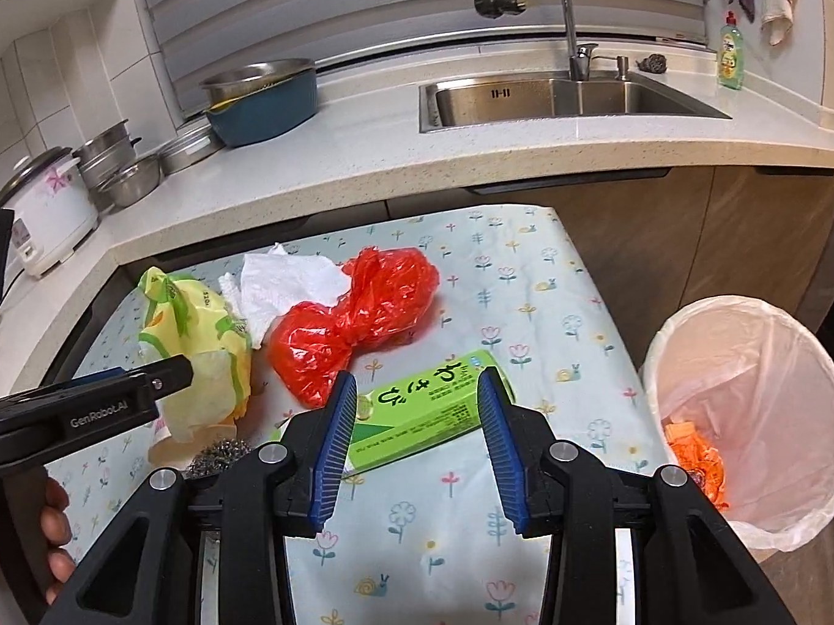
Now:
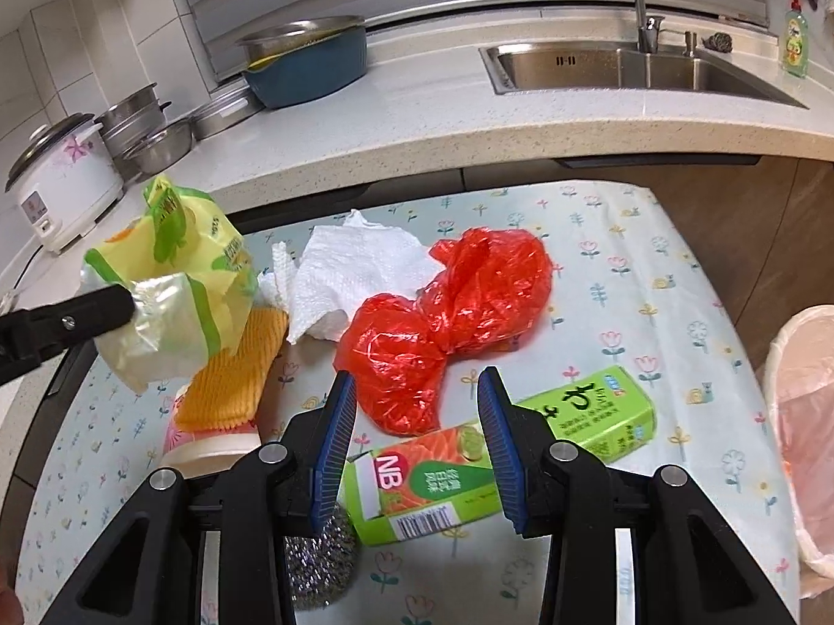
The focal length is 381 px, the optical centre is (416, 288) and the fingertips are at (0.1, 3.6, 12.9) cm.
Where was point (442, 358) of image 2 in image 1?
[347, 348]
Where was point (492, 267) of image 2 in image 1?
[382, 277]
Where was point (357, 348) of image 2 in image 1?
[280, 340]
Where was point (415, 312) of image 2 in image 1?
[328, 314]
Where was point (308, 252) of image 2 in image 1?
[245, 277]
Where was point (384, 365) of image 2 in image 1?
[300, 352]
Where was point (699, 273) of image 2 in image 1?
[583, 276]
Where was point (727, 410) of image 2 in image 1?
[595, 386]
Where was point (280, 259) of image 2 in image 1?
[227, 287]
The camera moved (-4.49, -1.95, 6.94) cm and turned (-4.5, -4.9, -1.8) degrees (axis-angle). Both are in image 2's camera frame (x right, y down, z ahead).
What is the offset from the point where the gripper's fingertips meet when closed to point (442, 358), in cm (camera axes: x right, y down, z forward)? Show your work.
In image 1: (347, 348)
Lens distortion: small
Without the rotation = (347, 348) rotated by (4.5, 4.9, 1.8) degrees = (379, 315)
Parallax in x = 379 − 442 = -63 px
Pixels from centre = 379 − 416 = -37 px
Depth = (focal length × move right − pixels from centre × move ahead) ÷ parallax = (381 × (-4.49) − (-37) × 6.94) ÷ (-63) = (-1710.69 − (-256.78)) ÷ (-63) = -1453.91 ÷ (-63) = 23.1 cm
Right of the camera = (x − centre x) × depth ÷ focal length = (442 − 416) × 23.1 ÷ 381 = 1.6 cm
Down from the camera = (y − centre y) × depth ÷ focal length = (358 − 288) × 23.1 ÷ 381 = 4.2 cm
From the fingertips = (right, down, depth) − fingertips = (1.6, 4.2, 23.1) − (0.1, 3.6, 12.9) = (1.5, 0.6, 10.2) cm
Between the fingers? no
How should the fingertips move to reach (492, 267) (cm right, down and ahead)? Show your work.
In image 1: (382, 277)
Lens distortion: small
Without the rotation = (382, 277) rotated by (4.5, 4.9, 1.8) degrees = (415, 246)
Parallax in x = 415 − 492 = -77 px
Pixels from centre = 415 − 416 = -1 px
Depth = (focal length × move right − pixels from centre × move ahead) ÷ parallax = (381 × (-4.49) − (-1) × 6.94) ÷ (-77) = (-1710.69 − (-6.94)) ÷ (-77) = -1703.75 ÷ (-77) = 22.1 cm
Right of the camera = (x − centre x) × depth ÷ focal length = (492 − 416) × 22.1 ÷ 381 = 4.4 cm
Down from the camera = (y − centre y) × depth ÷ focal length = (267 − 288) × 22.1 ÷ 381 = -1.2 cm
From the fingertips = (right, down, depth) − fingertips = (4.4, -1.2, 22.1) − (0.1, 3.6, 12.9) = (4.3, -4.8, 9.2) cm
Between the fingers? no
